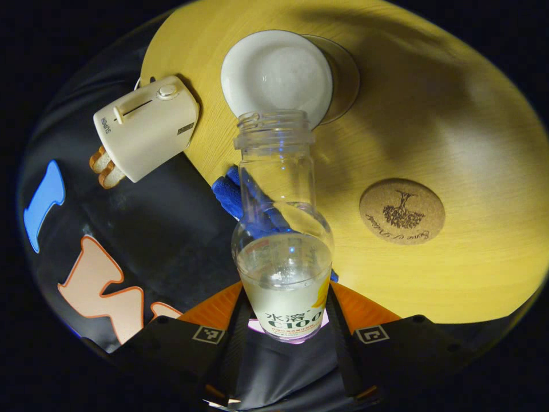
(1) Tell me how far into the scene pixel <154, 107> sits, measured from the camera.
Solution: It's 18.4 centimeters away.
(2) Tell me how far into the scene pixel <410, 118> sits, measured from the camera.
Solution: It's 9.0 centimeters away.
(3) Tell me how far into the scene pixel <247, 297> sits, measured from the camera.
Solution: It's 11.3 centimeters away.
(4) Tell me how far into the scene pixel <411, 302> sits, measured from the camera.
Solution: It's 25.3 centimeters away.
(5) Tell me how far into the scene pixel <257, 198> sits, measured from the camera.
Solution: It's 9.0 centimeters away.
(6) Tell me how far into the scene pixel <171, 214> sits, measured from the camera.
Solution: It's 40.5 centimeters away.
